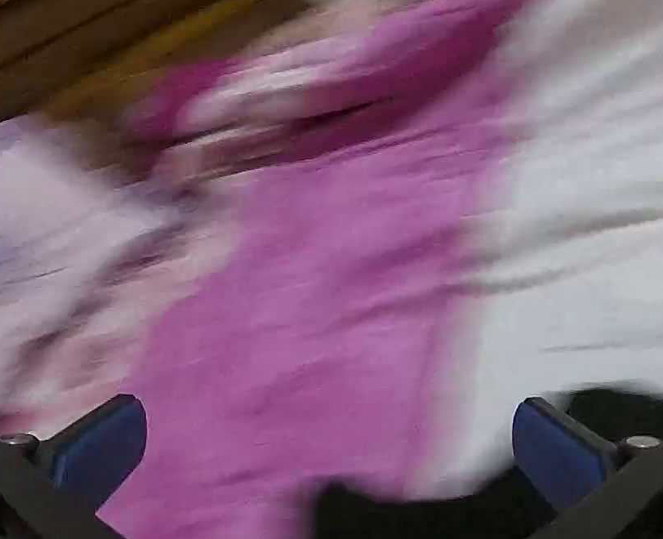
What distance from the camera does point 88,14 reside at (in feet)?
4.279

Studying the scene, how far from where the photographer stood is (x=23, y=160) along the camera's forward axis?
1.032m

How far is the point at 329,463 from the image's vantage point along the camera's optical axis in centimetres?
34.8

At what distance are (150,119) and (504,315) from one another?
0.974m

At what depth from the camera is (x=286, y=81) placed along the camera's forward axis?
869mm

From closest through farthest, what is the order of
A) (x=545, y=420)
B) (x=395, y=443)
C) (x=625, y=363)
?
(x=545, y=420) → (x=625, y=363) → (x=395, y=443)

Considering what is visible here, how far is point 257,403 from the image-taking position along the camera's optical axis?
44.4 cm

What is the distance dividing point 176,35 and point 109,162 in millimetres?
458

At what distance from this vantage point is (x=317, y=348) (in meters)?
0.464

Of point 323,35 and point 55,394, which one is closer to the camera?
point 55,394

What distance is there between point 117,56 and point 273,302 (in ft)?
3.379

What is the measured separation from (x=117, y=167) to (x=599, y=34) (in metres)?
0.933

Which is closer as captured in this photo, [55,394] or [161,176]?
[55,394]

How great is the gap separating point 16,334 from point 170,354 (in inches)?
14.84

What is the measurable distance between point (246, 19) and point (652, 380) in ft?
5.106

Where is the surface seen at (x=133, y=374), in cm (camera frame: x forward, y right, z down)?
(58.8, -19.9, 10.6)

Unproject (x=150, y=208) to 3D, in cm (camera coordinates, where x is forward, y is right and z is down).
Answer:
(103.2, -31.5, -10.6)

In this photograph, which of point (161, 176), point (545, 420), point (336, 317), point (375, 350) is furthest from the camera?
point (161, 176)

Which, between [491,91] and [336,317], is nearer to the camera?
[336,317]

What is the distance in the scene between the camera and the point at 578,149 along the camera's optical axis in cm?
46.7

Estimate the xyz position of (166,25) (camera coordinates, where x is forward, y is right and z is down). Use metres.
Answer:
(1.443, -0.422, -0.625)

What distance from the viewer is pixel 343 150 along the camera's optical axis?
2.567 feet

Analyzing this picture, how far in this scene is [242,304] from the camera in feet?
1.936
